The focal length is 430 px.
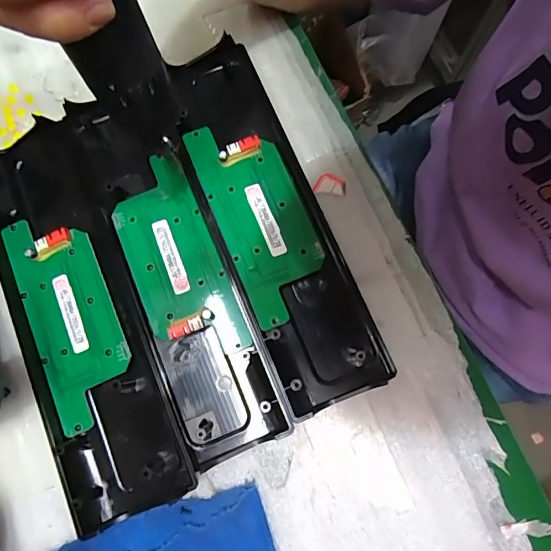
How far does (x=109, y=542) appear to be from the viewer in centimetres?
24.5

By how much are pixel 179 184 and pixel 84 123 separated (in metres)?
0.080

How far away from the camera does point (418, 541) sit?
0.241m

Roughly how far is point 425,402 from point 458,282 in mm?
171

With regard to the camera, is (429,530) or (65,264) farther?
(65,264)

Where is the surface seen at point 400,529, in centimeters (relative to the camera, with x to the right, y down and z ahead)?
(7.0, 14.3, 24.1)

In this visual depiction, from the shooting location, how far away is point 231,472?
0.846 ft

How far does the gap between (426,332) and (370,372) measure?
0.045 m

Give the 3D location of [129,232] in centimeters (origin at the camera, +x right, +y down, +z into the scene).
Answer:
(-9.3, -2.8, 27.5)

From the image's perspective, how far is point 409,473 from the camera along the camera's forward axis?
0.248 meters

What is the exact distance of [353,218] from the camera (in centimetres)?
28.4

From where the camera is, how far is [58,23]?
14.0 cm

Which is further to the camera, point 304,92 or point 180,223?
point 304,92

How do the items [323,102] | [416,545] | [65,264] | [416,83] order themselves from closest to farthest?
[416,545]
[65,264]
[323,102]
[416,83]

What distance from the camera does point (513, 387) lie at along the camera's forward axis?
420 millimetres

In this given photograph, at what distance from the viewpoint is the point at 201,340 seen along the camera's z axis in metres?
0.269

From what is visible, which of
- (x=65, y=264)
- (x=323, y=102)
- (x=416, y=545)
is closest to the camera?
(x=416, y=545)

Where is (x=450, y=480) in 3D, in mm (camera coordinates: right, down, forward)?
(100, 117, 245)

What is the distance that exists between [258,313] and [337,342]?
0.052 meters

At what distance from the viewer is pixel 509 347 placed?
0.393m

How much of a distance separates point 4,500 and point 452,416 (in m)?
0.274

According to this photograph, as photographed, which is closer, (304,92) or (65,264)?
(65,264)

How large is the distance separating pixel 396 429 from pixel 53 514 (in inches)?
8.26
